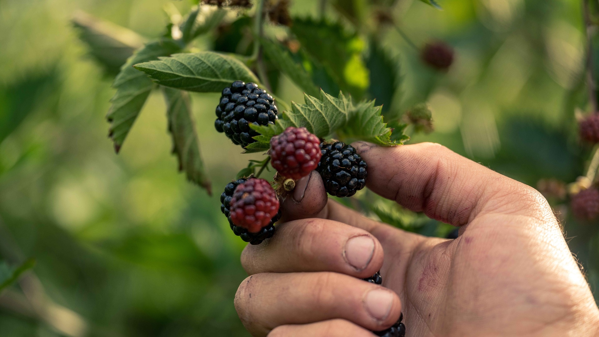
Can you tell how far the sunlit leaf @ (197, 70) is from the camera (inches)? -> 6.9 inches.
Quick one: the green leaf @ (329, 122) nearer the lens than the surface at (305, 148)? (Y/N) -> N.
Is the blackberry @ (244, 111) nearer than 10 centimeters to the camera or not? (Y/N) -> N.
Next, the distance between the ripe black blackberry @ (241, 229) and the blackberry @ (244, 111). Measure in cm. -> About 4.0 centimeters apart.
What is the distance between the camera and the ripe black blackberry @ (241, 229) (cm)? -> I'd estimate 16.2 centimeters.
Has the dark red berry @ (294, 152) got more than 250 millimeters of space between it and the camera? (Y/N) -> N.
